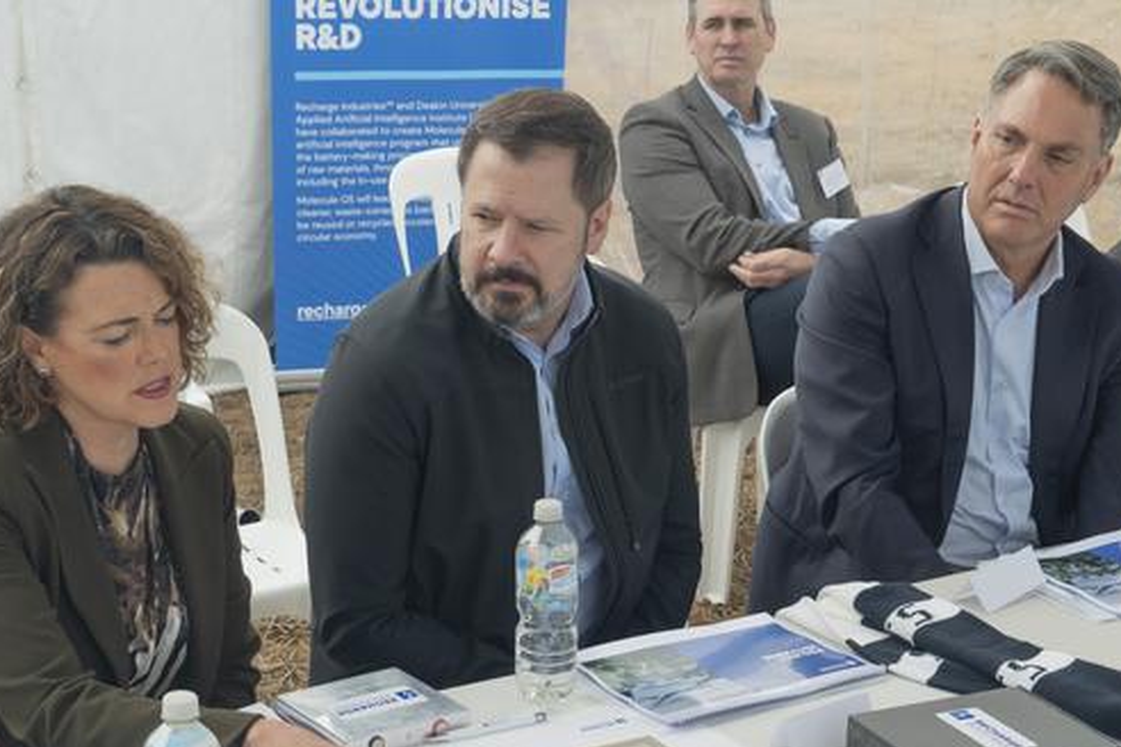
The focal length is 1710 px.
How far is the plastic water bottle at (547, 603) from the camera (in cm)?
225.8
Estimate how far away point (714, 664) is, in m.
2.229
